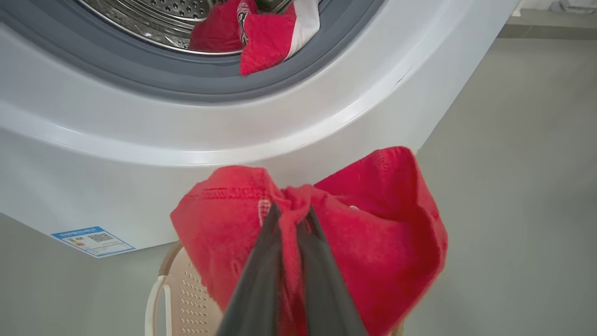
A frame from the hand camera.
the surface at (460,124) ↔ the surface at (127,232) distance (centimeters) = 84.8
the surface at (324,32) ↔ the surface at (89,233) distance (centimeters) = 40.3
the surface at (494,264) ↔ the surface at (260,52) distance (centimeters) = 55.6
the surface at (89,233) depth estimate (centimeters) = 31.0
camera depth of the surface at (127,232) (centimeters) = 33.3
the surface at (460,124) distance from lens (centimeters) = 67.7
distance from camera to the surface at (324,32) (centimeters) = 21.8
